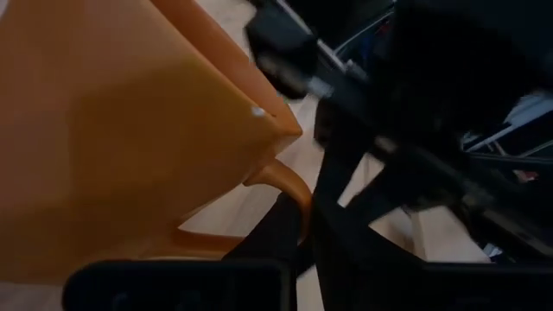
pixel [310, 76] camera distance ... 5.4 in
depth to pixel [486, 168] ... 4.7 in
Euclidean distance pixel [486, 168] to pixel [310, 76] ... 3.5 in
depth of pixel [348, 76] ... 5.2 in
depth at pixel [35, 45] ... 2.5 in
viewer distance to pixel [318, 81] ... 5.3 in
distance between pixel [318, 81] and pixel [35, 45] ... 4.1 in
